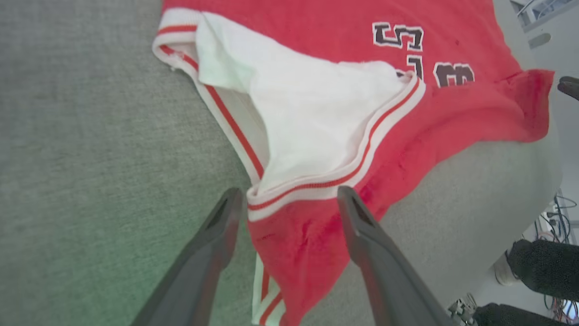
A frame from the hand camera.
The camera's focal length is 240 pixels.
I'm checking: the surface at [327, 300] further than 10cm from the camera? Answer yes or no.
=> yes
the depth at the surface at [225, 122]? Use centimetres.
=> roughly 12.6cm
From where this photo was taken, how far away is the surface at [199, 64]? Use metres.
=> roughly 0.120m
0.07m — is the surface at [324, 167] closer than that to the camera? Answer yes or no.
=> no
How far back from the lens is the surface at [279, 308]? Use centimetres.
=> roughly 12.6cm
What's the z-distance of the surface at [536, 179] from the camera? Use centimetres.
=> roughly 32.2cm
